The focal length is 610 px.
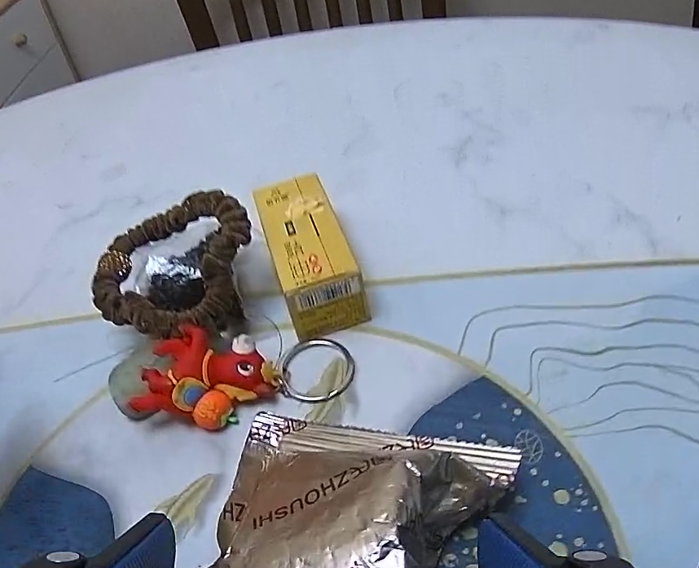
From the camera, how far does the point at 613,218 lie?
275 millimetres

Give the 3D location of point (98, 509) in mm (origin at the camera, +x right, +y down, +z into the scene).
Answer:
(-96, 83, 206)

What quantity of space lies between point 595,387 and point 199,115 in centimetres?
31.7

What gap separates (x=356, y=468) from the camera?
0.154 metres

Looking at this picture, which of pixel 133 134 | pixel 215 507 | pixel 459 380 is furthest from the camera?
pixel 133 134

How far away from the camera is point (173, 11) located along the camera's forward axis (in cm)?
106.4

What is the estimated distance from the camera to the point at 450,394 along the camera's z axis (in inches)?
8.69

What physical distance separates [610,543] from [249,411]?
14.0 cm

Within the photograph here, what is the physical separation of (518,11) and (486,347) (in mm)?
1040

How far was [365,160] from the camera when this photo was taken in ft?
1.091

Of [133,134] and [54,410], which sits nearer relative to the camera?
[54,410]

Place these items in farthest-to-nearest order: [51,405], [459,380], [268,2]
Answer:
[268,2]
[51,405]
[459,380]

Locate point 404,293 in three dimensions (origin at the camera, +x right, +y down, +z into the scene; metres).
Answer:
(0.023, 0.004, 0.259)

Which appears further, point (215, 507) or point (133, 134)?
point (133, 134)

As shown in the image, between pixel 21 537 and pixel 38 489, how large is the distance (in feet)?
0.072

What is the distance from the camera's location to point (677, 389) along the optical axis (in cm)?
20.6

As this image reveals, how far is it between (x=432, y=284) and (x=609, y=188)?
0.114 metres

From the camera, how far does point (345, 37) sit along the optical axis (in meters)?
0.461

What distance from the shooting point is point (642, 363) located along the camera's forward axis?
216 millimetres

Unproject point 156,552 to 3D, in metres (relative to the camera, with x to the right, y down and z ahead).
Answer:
(-0.039, 0.052, 0.108)

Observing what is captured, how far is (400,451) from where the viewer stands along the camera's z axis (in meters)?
0.153

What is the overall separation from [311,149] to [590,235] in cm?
16.4
